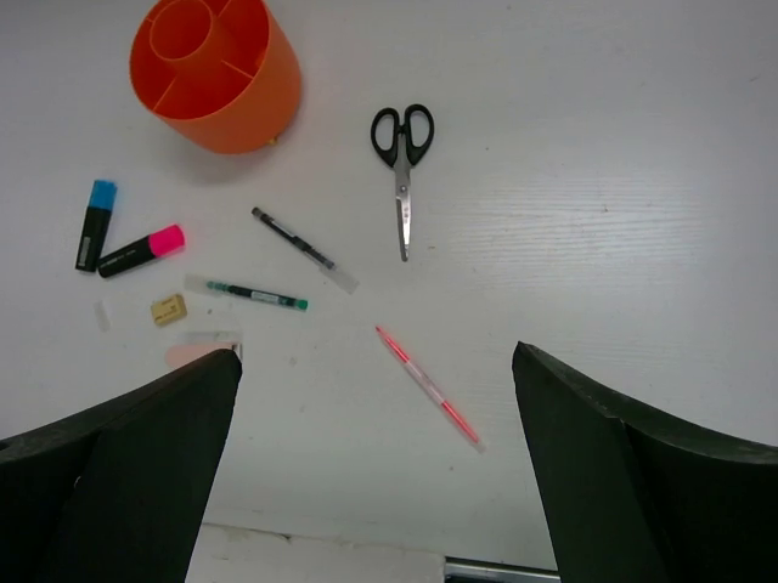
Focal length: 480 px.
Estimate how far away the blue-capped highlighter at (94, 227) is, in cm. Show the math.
Physical size ~ 10.4 cm
Endpoints: (84, 271), (106, 181)
Apparent size = sqrt((106 - 84)**2 + (271 - 181)**2) = 93 px
Distance = focal length * physical size / apparent size = 480 * 10.4 / 93 = 53.7 cm
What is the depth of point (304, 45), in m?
0.527
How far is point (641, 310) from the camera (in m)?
0.410
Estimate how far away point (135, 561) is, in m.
0.090
